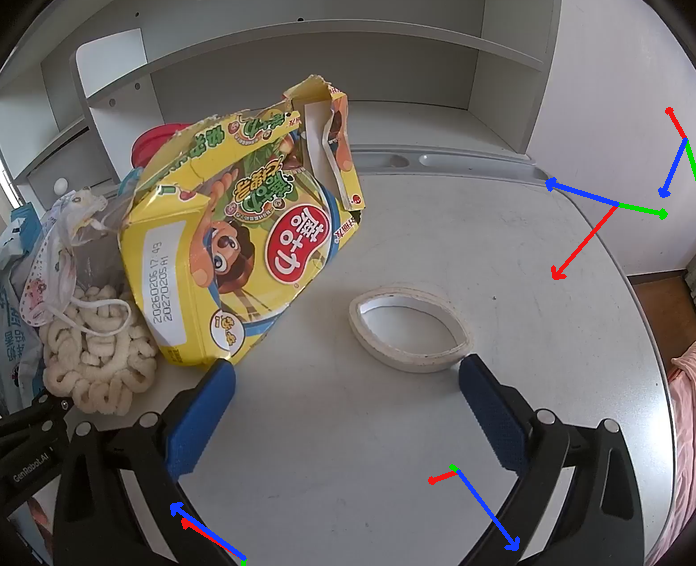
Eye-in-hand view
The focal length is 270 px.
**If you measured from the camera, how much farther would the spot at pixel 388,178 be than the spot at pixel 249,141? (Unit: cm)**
8.9

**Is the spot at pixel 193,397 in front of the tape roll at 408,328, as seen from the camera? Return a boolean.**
true

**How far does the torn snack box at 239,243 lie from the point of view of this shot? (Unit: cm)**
12.2

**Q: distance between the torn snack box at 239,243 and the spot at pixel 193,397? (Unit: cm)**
7.4

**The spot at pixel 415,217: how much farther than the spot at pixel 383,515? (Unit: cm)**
9.5

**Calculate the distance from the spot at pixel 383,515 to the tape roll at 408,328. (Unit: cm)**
8.5

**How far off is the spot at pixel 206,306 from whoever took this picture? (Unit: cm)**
10.9

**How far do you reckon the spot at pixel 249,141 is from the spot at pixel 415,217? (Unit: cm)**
11.2

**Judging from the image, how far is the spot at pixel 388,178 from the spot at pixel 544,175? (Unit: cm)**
19.0

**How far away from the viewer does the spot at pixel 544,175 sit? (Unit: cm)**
22.7

